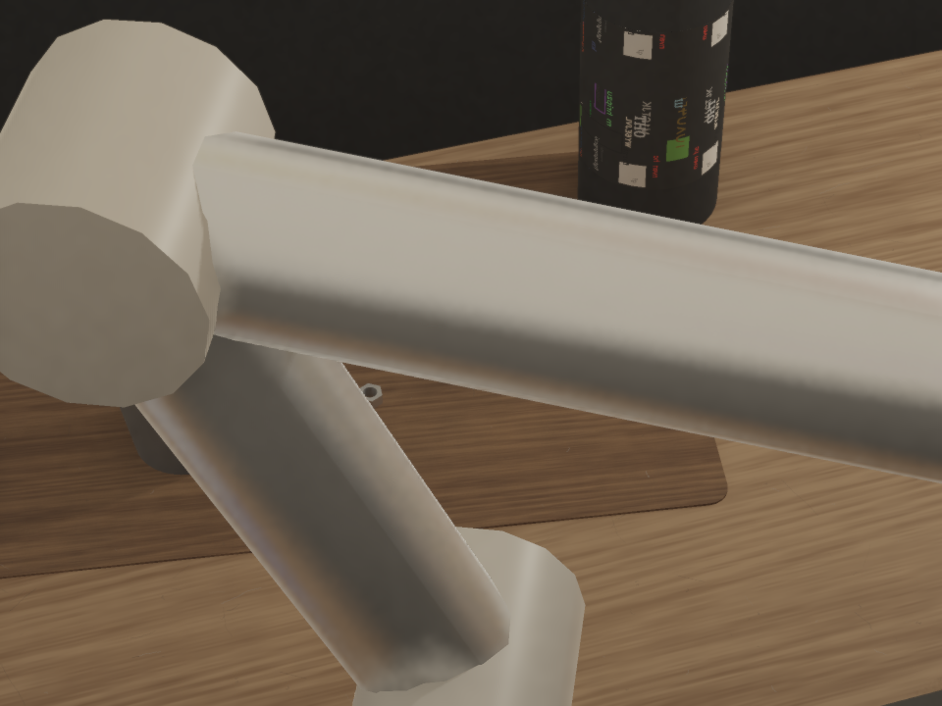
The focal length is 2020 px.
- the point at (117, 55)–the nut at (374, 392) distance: 517 millimeters.
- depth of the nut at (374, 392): 1154 millimeters.
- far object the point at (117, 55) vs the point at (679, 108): The point at (679, 108).
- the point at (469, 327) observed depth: 631 millimeters.
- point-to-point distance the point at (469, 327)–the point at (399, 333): 22 millimeters.
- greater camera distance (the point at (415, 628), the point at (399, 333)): The point at (415, 628).
